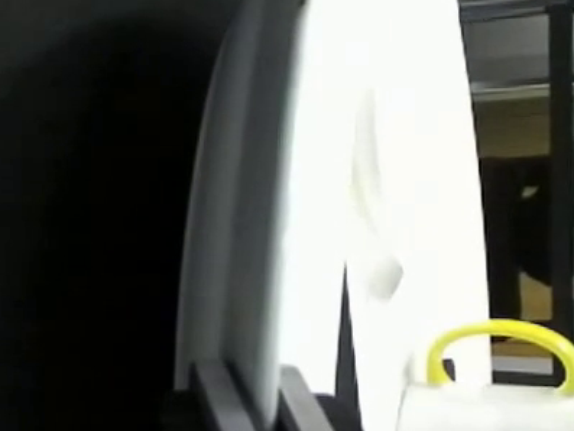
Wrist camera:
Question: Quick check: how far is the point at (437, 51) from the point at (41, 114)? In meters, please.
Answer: 0.448 meters

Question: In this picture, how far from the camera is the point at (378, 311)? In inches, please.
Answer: 19.7 inches

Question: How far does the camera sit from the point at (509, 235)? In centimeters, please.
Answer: 304.2 centimeters

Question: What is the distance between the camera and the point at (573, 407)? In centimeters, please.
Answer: 53.8 centimeters

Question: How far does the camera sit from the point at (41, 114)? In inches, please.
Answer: 8.4 inches

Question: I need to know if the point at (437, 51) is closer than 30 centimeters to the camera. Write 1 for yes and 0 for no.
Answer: 0

